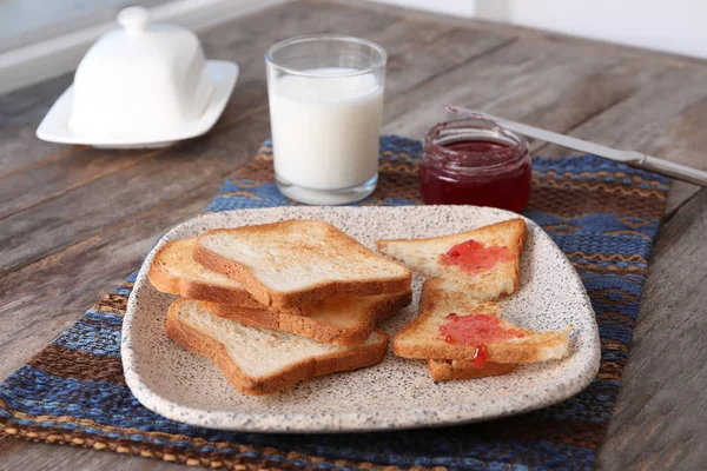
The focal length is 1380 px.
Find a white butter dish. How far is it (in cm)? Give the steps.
Location: (140, 90)
Edges: (37, 130), (235, 64)
Apparent size = √((235 − 37)² + (130 − 64)²) = 209 px
Real size ≈ 15.0 cm
Distance = focal length × real size ÷ apparent size = 1380 × 15.0 ÷ 209 = 99.0 cm
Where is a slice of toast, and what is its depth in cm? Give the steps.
Location: (264, 351)
Edges: (167, 332), (382, 360)
Apparent size = √((382 − 167)² + (360 − 332)²) = 217 px
Real size ≈ 11.3 cm
Distance = focal length × real size ÷ apparent size = 1380 × 11.3 ÷ 217 = 71.9 cm
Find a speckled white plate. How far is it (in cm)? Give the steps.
Location: (387, 379)
Edges: (125, 365), (595, 323)
Apparent size = √((595 − 125)² + (365 − 323)²) = 472 px
Real size ≈ 24.4 cm
Distance = focal length × real size ÷ apparent size = 1380 × 24.4 ÷ 472 = 71.3 cm
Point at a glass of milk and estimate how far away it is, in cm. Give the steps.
Location: (325, 117)
Edges: (325, 35), (326, 204)
Apparent size = √((326 − 325)² + (204 − 35)²) = 169 px
Real size ≈ 11.2 cm
Distance = focal length × real size ÷ apparent size = 1380 × 11.2 ÷ 169 = 91.5 cm
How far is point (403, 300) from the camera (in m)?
0.77
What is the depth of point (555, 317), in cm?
75.6
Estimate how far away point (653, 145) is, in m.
1.01
